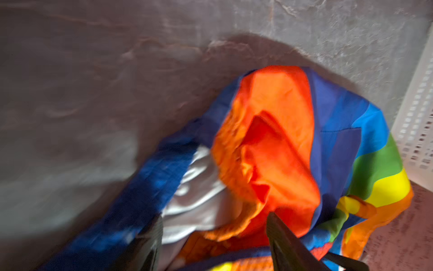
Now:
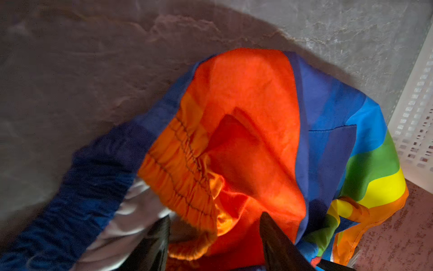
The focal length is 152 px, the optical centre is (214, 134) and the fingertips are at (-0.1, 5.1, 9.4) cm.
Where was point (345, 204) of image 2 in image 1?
[353, 201]
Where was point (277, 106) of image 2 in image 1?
[296, 109]
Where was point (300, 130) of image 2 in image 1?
[314, 129]
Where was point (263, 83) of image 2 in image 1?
[285, 91]
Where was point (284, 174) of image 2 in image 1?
[301, 165]
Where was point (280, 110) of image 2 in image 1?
[298, 112]
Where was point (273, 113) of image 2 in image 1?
[293, 115]
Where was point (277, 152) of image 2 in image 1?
[295, 147]
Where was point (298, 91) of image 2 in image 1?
[312, 98]
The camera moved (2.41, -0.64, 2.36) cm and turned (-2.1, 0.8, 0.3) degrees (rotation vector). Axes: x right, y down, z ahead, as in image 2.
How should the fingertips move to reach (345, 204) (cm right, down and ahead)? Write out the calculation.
Same point in image 1: (353, 201)
Lens distortion: small
With the camera's turn undone = (353, 201) rotated by (2.1, -0.8, -0.3) degrees = (347, 193)
Disparity in y = 193 - 204 = -11 px
Pixels from centre = 193 - 134 = 59 px
Depth = (focal length × move down - pixels from centre × move ahead) / disparity = (152 × (-0.64) - 59 × 2.36) / (-11) = (-97.28 - 139.24) / (-11) = -236.52 / (-11) = 21.5 cm
Right of the camera ≈ 18.5 cm
Down from the camera ≈ 9.3 cm
Offset = (right, down, depth) - fingertips = (18.5, 9.3, 21.5) - (-0.1, 5.1, 9.4) = (18.6, 4.2, 12.1) cm
Between the fingers? no
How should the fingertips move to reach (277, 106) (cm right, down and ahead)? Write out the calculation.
Same point in image 1: (296, 109)
Lens distortion: small
With the camera's turn undone = (296, 109) rotated by (2.1, -0.8, -0.3) degrees = (294, 103)
Disparity in x = 294 - 277 = 17 px
Pixels from centre = 294 - 214 = 80 px
Depth = (focal length × move right - pixels from centre × move ahead) / disparity = (152 × 2.41 - 80 × 2.36) / 17 = (366.32 - 188.8) / 17 = 177.52 / 17 = 10.4 cm
Right of the camera = (x - centre x) × depth / focal length = (277 - 214) × 10.4 / 152 = 4.3 cm
Down from the camera = (y - centre y) × depth / focal length = (106 - 134) × 10.4 / 152 = -1.9 cm
Offset = (right, down, depth) - fingertips = (4.3, -1.9, 10.4) - (-0.1, 5.1, 9.4) = (4.4, -7.0, 1.0) cm
Between the fingers? no
